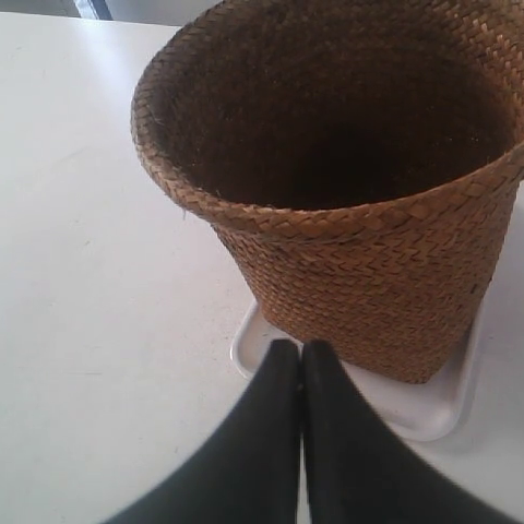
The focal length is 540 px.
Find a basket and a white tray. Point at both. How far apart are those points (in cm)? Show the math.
Basket: at (354, 141), depth ≈ 50.6 cm
White tray: at (421, 412), depth ≈ 41.6 cm
Difference across the image ≈ 22.9 cm
Depth difference = 50.6 - 41.6 = 9.0 cm
Straight-line distance = √(difference across the image² + depth difference²) = √(22.9² + 9.0²) = 24.6 cm
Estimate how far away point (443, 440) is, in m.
0.402
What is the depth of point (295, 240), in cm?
25.5
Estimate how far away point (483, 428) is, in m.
0.404
